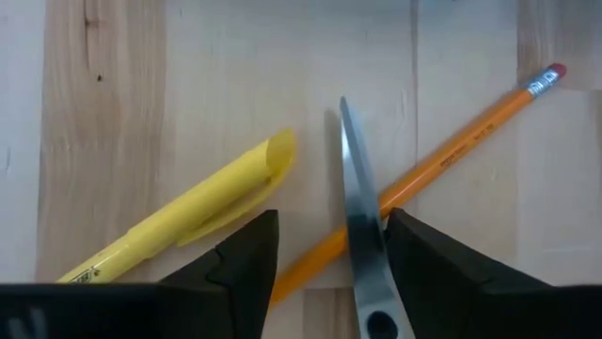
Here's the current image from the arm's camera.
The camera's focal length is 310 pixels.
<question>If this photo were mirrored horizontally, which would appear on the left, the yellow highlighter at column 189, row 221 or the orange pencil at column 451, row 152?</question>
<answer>the orange pencil</answer>
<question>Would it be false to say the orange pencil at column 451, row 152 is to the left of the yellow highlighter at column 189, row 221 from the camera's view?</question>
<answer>yes</answer>
